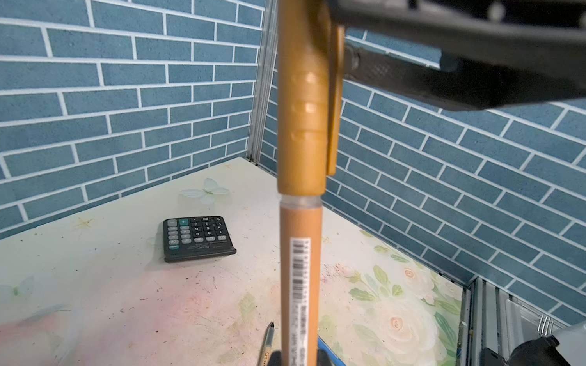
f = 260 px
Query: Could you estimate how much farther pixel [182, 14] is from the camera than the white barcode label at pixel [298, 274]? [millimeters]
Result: Taking the white barcode label at pixel [298, 274] as the reference, pixel [182, 14] is farther away by 479 mm.
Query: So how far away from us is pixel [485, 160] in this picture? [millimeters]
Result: The depth of pixel [485, 160] is 565 mm.
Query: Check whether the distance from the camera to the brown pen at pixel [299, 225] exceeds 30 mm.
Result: yes
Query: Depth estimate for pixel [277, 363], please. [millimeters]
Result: Relative to the camera, pixel [277, 363] sits at a depth of 79 mm.
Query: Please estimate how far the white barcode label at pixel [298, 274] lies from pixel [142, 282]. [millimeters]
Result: As the crow flies, the white barcode label at pixel [298, 274] to pixel [142, 282] is 453 mm.
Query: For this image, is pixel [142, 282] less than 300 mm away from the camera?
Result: no
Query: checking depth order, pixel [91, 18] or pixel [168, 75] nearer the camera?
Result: Pixel [91, 18] and pixel [168, 75] differ in depth, and the closer of them is pixel [91, 18].
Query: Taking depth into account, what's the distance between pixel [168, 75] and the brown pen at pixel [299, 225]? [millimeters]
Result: A straight line from pixel [168, 75] to the brown pen at pixel [299, 225] would be 608 mm long.
